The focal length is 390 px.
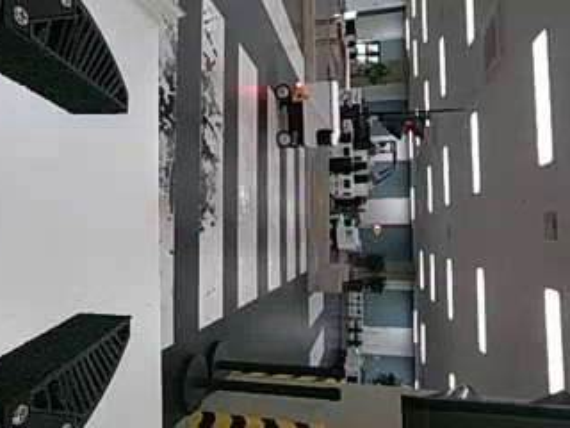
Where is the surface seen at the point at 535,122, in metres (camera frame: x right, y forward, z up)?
(2.515, 3.949, 0.925)

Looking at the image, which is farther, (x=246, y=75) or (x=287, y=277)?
(x=287, y=277)

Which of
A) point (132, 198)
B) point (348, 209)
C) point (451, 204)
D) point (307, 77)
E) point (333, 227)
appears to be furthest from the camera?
point (348, 209)

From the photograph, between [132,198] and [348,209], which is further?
[348,209]

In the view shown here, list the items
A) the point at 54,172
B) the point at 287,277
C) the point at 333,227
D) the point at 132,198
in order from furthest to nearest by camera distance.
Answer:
the point at 333,227
the point at 287,277
the point at 132,198
the point at 54,172

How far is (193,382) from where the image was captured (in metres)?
2.247

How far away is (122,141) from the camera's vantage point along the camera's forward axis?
20.06 inches

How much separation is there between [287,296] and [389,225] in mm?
9076

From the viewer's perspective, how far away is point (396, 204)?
1322.3 cm

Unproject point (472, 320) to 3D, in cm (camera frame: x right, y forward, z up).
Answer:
(305.7, 639.1, -172.9)

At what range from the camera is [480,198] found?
5.918 metres

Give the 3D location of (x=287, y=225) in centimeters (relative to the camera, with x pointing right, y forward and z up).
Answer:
(3.0, 503.2, -14.9)

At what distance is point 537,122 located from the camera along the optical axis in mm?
3867

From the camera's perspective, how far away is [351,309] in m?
13.607

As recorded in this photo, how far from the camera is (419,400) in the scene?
1.427 metres

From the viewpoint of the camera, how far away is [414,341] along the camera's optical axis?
1296.7 cm

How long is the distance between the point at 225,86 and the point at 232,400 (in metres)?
2.220

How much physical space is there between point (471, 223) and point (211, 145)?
526.9cm

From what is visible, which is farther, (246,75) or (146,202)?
(246,75)

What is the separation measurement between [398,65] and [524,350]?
1080.7 centimetres

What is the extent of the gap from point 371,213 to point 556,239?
1003.1 cm

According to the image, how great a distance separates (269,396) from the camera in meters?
2.471

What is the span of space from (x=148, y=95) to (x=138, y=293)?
0.292 m
